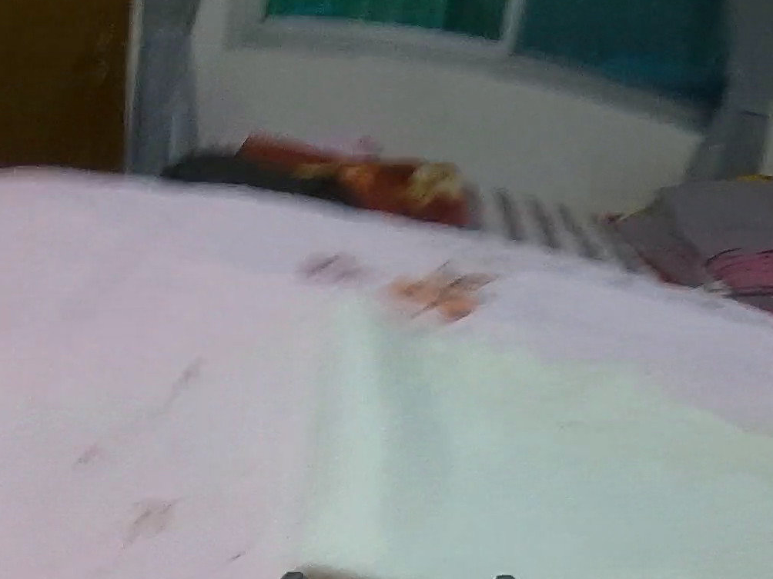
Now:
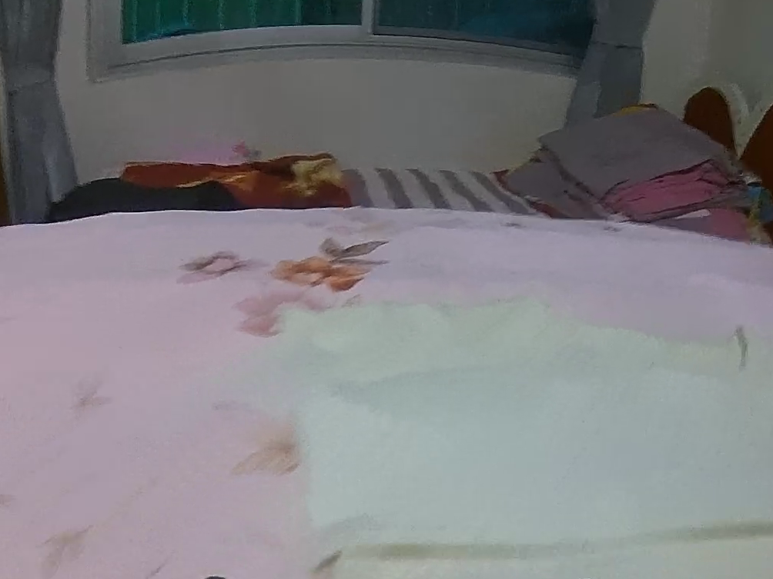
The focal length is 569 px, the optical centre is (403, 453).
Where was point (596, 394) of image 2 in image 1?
[668, 471]
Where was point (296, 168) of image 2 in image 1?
[418, 173]
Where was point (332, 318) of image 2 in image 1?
[438, 346]
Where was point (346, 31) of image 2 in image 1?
[486, 46]
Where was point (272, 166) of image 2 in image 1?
[394, 166]
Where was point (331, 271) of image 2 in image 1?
[443, 298]
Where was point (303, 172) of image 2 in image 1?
[424, 179]
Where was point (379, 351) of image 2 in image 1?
[477, 388]
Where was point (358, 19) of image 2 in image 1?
[499, 36]
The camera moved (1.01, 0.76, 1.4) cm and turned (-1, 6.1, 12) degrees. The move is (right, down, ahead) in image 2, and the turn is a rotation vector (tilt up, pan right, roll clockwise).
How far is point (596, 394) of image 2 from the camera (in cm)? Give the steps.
In image 1: (668, 471)
Lens distortion: too large to triangulate
Estimated depth ≈ 25.3 cm
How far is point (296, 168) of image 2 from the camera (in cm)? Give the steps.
In image 1: (418, 173)
Lens distortion: too large to triangulate
Estimated depth ≈ 116.6 cm
